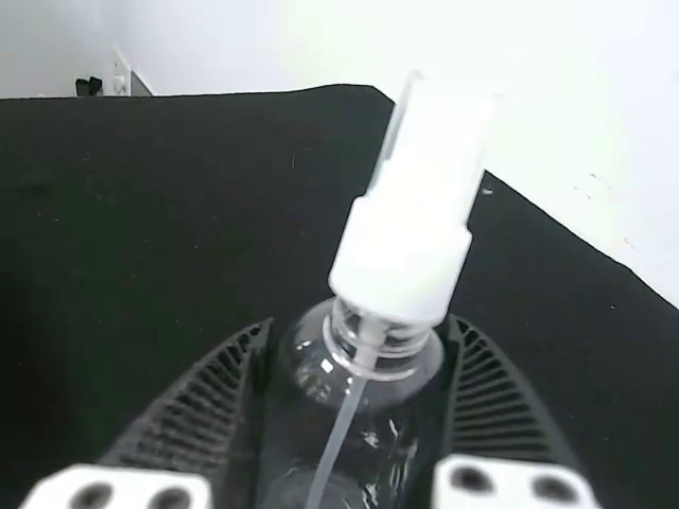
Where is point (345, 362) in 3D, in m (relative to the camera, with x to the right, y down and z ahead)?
(0.003, 0.025, 0.107)

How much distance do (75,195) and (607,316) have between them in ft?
0.967

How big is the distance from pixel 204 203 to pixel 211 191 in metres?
0.013

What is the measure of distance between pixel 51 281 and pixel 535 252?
259mm

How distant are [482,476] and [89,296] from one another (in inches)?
7.47

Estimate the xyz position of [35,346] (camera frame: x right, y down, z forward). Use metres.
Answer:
(-0.117, 0.038, 0.190)

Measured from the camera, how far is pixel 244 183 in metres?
0.300

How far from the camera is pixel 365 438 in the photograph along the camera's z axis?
0.349ft

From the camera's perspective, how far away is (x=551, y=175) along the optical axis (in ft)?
1.187

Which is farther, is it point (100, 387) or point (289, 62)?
point (289, 62)

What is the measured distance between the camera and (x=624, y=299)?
0.275 m

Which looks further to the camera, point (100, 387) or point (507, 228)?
point (507, 228)

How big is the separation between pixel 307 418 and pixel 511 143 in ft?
1.089

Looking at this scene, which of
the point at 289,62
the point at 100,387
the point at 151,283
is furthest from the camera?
the point at 289,62

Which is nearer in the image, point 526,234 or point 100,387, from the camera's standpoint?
point 100,387

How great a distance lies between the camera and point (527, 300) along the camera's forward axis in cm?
25.9

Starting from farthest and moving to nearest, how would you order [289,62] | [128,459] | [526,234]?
[289,62], [526,234], [128,459]

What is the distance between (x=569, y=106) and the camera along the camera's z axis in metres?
0.339

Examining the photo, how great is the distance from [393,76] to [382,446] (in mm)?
424

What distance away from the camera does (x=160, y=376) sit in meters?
0.191

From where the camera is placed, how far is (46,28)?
4.241ft

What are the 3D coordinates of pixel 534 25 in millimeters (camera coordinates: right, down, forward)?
(142, -158, 342)

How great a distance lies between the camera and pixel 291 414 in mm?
108
